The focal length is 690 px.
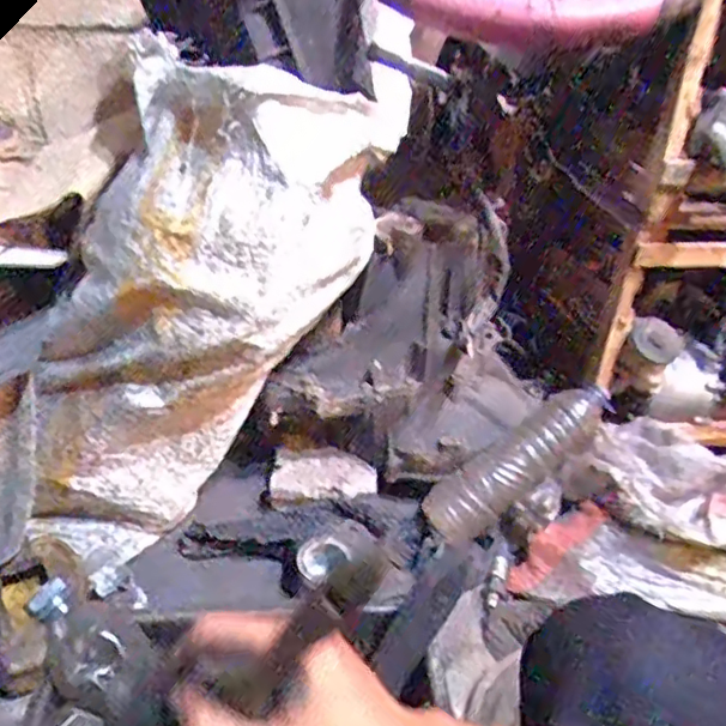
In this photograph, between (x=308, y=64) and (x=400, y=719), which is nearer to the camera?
(x=400, y=719)

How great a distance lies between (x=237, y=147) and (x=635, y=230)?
511mm

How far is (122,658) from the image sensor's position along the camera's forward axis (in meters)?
0.504

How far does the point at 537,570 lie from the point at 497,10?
0.690 metres

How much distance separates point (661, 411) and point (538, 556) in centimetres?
30.6

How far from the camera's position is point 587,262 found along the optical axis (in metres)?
0.928

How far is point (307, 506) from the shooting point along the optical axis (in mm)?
1028

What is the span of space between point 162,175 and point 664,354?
0.744 metres

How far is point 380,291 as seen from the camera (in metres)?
0.949

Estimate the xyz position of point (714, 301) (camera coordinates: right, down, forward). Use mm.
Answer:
(546, -96, 1068)

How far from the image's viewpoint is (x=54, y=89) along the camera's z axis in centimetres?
102.6

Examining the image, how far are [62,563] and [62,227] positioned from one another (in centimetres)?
43.1

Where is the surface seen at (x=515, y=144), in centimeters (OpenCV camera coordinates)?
(17.6, -25.2, 79.2)

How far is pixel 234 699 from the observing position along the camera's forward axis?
297 mm

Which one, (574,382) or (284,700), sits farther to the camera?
(574,382)

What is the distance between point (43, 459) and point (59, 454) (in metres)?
0.023

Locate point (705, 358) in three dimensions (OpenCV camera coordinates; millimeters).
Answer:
(522, -6, 1050)

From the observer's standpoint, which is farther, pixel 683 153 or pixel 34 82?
pixel 34 82

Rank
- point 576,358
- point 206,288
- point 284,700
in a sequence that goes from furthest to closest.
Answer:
1. point 576,358
2. point 206,288
3. point 284,700

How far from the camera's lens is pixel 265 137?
2.181 feet

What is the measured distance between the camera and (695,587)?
866 millimetres

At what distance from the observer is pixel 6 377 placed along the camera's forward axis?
2.890 ft

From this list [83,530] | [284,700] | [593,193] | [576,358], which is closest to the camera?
[284,700]
